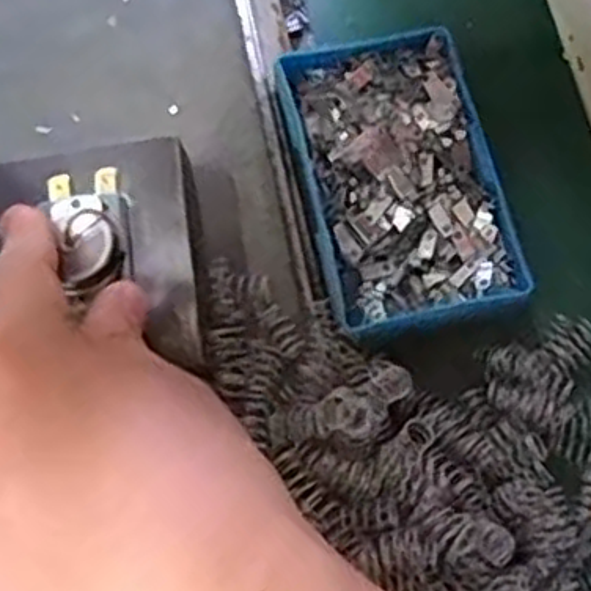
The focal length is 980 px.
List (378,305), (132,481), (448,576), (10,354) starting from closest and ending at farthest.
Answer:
(132,481)
(10,354)
(448,576)
(378,305)

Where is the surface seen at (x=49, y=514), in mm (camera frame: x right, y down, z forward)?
(-51, 46, 218)

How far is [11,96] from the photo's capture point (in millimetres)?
368

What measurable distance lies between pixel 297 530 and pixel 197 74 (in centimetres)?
21.1

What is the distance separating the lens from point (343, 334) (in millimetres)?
335

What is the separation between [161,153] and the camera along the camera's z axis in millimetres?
332

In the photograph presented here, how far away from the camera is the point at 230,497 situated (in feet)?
0.695

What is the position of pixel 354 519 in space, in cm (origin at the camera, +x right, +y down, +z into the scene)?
(1.9, 6.9, 30.8)

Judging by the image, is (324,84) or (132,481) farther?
(324,84)

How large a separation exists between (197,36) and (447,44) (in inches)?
3.82

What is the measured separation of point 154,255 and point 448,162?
0.390ft

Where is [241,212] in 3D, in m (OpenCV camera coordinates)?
(-0.019, -0.029, 0.349)

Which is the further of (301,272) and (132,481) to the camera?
(301,272)

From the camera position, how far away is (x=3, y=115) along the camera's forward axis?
365 mm

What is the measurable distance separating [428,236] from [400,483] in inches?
3.72

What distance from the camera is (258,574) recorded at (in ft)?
0.658

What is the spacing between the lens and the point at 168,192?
32.8 cm

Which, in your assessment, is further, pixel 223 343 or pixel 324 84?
pixel 324 84

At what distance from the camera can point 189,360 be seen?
31.3cm

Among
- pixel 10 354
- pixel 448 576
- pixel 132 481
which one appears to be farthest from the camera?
pixel 448 576

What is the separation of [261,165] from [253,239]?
31 mm

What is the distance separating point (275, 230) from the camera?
0.350 meters

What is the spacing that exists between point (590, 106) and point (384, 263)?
0.364 feet
